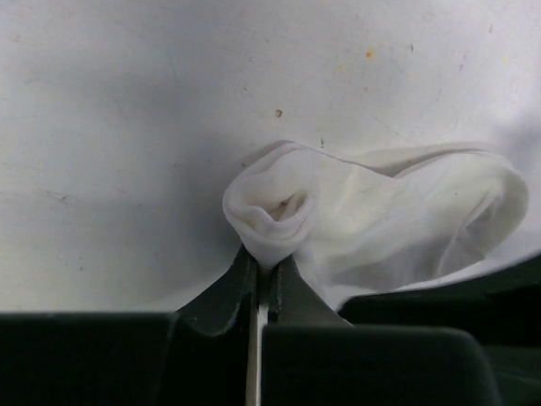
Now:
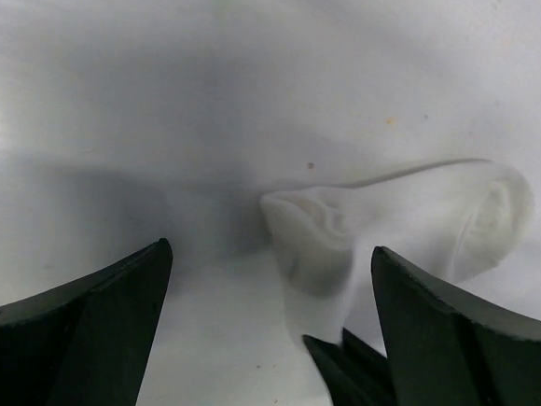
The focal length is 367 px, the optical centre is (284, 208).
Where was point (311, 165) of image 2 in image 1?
[279, 113]
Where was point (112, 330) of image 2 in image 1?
on the gripper
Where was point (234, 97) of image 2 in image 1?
[164, 20]
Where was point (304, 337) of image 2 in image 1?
moved
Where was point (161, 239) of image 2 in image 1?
moved
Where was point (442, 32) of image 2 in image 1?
out of view
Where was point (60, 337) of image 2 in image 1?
on the gripper
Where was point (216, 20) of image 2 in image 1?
out of view
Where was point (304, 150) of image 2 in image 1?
[266, 92]
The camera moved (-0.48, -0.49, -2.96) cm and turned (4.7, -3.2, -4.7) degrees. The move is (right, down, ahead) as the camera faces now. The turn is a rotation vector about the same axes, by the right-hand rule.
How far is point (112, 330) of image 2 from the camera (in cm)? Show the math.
In image 1: it moves with the camera, so can't triangulate
Depth by eye ≈ 10.0 cm
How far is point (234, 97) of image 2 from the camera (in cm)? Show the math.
In image 1: (164, 20)
Lens distortion: small
With the camera's turn undone = (164, 20) rotated by (-4.7, 3.2, 4.7) degrees = (204, 51)
Parallax in y = 51 - 97 = -46 px
Pixels from centre = 51 - 208 = -157 px
Depth = (focal length × move down - pixels from centre × move ahead) / parallax = (367 × (-0.49) - (-157) × (-2.96)) / (-46) = (-179.83 - 464.72) / (-46) = -644.55 / (-46) = 14.0 cm
